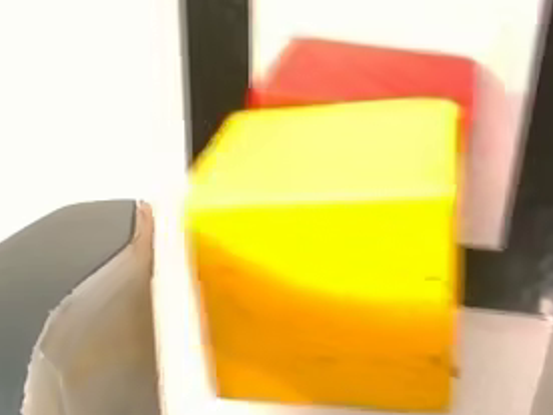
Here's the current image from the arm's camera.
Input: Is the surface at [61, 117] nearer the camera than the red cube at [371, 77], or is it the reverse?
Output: The red cube at [371, 77].
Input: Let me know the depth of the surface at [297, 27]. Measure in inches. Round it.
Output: 7 in.
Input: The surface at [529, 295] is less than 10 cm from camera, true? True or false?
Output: False.
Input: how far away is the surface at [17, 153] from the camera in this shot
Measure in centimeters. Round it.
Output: 22 cm.
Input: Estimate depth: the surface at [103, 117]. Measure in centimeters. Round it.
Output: 21 cm.
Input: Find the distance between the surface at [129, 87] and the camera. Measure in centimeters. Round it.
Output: 20 cm.
